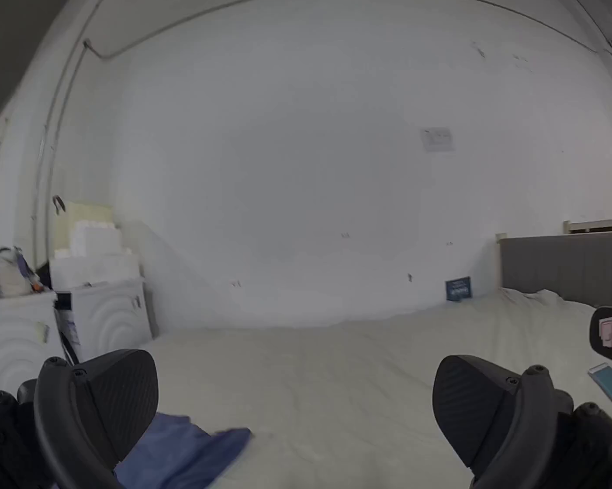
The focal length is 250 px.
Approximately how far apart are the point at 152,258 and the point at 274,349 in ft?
3.462

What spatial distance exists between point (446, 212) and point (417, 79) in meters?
0.916

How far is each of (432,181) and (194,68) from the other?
73.11 inches

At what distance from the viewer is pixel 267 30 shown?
139.3 centimetres

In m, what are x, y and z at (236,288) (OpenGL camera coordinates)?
(-0.400, -0.257, -1.371)

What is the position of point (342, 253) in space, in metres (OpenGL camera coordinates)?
(0.196, -0.050, -1.331)

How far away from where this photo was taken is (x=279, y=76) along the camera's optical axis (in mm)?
1380

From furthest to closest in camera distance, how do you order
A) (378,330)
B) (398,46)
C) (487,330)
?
(398,46) > (378,330) > (487,330)

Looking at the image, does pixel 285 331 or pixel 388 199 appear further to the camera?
pixel 388 199

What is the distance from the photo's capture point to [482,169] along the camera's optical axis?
4.168 feet

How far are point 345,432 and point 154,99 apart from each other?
222.0 cm

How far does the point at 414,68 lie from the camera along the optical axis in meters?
1.307

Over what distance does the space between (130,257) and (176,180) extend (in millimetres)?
575

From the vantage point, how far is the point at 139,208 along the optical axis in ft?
4.756

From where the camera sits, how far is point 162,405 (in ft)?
1.721

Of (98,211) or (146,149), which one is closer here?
(98,211)

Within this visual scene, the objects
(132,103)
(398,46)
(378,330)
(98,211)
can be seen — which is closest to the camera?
(378,330)

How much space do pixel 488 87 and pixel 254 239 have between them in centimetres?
199.8

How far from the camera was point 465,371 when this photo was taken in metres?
0.066

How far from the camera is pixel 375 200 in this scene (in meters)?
1.326

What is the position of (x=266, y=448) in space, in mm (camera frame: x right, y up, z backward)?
(-78, -423, -395)

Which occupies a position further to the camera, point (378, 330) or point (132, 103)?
point (132, 103)

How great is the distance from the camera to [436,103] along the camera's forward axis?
4.259 feet
